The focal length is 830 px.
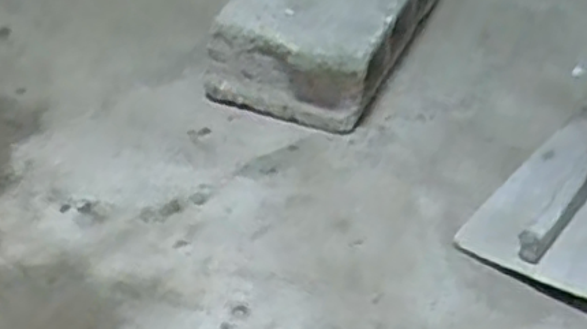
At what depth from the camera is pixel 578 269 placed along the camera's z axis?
2.553ft

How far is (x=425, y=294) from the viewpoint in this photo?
2.535 ft

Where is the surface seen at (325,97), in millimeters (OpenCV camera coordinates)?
(37, -78, 960)

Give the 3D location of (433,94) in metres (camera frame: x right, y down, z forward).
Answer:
(0.179, -0.089, 1.052)

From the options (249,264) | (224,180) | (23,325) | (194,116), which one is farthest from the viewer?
(194,116)

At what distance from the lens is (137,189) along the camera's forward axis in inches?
34.32

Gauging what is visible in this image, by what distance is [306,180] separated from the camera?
905mm

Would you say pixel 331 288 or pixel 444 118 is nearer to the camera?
pixel 331 288

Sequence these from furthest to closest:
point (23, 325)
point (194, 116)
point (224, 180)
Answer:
point (194, 116) → point (224, 180) → point (23, 325)

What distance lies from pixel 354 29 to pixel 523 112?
238 millimetres

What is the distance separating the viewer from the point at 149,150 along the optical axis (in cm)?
93.3

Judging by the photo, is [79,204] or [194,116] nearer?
[79,204]

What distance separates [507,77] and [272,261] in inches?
18.75

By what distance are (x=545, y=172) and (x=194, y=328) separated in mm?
429

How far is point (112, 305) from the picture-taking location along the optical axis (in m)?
0.743

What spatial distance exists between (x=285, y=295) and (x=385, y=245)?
0.124 meters

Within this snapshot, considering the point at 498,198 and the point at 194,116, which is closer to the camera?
the point at 498,198

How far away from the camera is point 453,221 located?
85.4 cm

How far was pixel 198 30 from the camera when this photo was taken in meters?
1.062

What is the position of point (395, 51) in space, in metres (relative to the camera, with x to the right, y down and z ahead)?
(0.138, -0.153, 1.111)

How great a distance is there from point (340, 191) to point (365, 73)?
0.457 ft

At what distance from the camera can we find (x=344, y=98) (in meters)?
0.952

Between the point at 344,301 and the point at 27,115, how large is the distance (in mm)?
455
